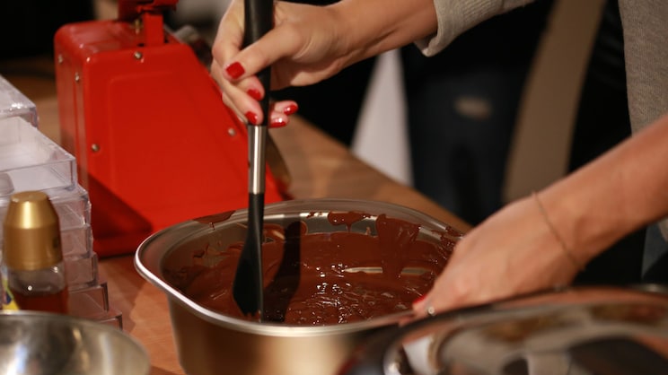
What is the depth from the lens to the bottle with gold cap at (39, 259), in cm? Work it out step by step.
Edge pixels: (30, 190), (37, 311)
Actual span across the view ≈ 7.4 cm
Span in pixels = √((37 - 30)² + (311 - 190)²) = 121 px
Focal length ≈ 1750 px
Distance = focal length · actual span / span in pixels = 1750 · 7.4 / 121 = 107.0 cm
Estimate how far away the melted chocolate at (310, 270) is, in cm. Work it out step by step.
Edge pixels: (163, 273), (452, 251)
Actual span across the view ≈ 20.9 cm
Span in pixels = √((452 - 163)² + (273 - 251)²) = 290 px
Distance = focal length · actual span / span in pixels = 1750 · 20.9 / 290 = 126.1 cm
